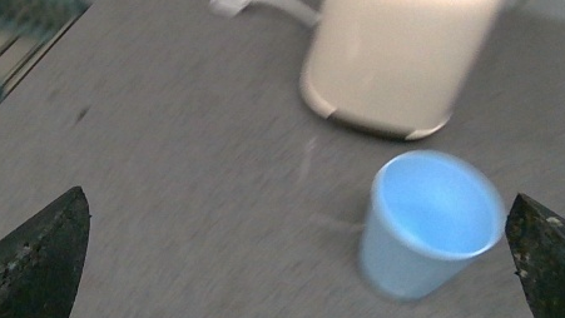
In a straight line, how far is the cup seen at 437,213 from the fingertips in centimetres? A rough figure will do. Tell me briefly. Roughly 29 centimetres.
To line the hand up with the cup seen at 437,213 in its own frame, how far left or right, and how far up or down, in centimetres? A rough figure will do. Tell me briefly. Shift 13 centimetres right and 18 centimetres down.
